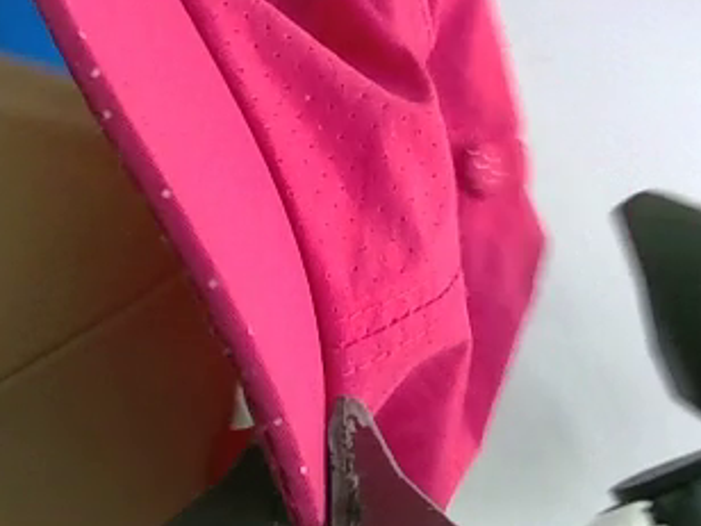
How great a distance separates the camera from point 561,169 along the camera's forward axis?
720mm

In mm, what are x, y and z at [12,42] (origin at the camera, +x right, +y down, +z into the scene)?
(-189, -123, 493)

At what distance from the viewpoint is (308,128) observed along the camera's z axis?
150 millimetres

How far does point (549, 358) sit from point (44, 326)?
2.047 ft

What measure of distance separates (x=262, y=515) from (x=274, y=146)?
0.215ft

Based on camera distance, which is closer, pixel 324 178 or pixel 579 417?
pixel 324 178

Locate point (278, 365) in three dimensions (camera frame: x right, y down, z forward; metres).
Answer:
(-0.008, 0.011, 0.099)

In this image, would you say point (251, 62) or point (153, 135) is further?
point (251, 62)

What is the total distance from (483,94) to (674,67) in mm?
553

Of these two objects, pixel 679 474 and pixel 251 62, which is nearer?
pixel 251 62

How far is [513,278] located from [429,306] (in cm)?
3.4

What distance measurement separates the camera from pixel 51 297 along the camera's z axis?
7.12 inches

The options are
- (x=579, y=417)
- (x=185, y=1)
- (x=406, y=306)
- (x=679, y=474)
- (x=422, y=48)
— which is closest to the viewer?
(x=185, y=1)

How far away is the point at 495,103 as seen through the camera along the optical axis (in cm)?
19.5

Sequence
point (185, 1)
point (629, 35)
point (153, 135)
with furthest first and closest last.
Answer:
1. point (629, 35)
2. point (185, 1)
3. point (153, 135)

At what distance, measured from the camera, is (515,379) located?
2.501ft

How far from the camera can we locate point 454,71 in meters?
0.193

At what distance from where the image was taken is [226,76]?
0.139 meters

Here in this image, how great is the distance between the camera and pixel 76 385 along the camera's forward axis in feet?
0.591

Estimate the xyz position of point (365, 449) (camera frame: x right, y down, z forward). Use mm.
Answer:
(2, 24, 116)

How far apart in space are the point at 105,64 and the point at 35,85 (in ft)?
0.407

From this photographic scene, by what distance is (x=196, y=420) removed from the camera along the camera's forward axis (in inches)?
7.54

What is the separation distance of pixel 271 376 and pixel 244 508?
15 mm
